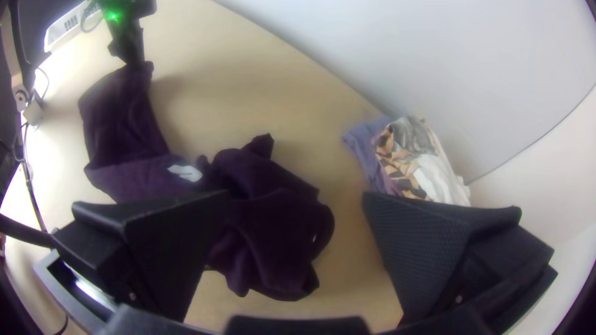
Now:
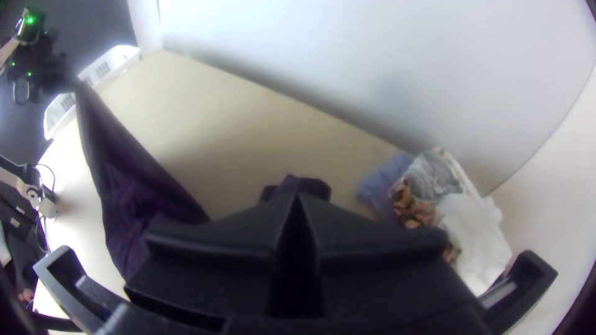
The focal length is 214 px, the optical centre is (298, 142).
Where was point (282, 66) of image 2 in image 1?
[289, 25]
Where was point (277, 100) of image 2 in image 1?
[283, 48]
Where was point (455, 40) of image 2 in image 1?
[453, 38]
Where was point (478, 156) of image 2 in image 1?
[453, 148]
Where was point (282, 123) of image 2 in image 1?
[285, 66]
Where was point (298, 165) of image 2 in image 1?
[294, 102]
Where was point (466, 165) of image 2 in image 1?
hidden
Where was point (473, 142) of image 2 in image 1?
[450, 133]
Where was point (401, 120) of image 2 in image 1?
[388, 97]
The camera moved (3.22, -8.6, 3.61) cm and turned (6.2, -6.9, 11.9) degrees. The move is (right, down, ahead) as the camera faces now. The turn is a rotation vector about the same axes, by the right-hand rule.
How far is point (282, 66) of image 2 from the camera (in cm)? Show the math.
Match in image 1: (289, 25)
Lens distortion: too large to triangulate
Estimated depth: about 73.8 cm
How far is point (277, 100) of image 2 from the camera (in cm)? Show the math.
Match in image 1: (283, 48)
Lens distortion: too large to triangulate
Estimated depth: about 54.1 cm
